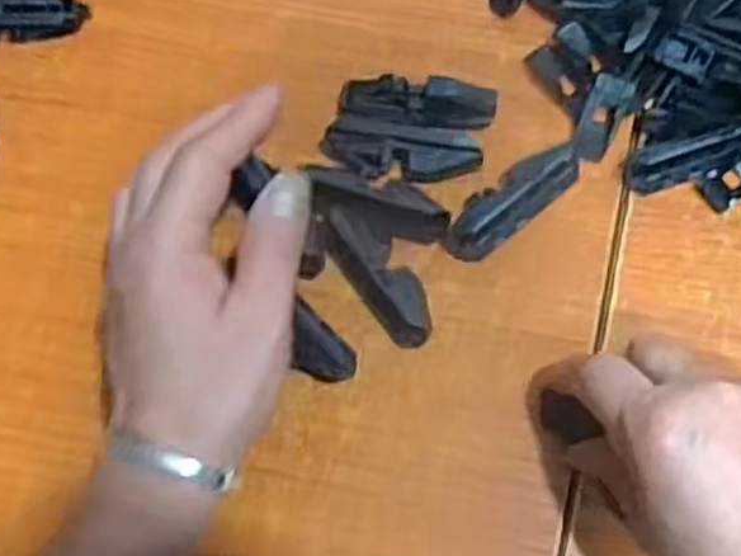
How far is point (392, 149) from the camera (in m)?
0.416
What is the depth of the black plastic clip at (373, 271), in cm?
40.5
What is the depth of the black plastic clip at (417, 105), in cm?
43.6
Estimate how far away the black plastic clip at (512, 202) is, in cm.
42.1
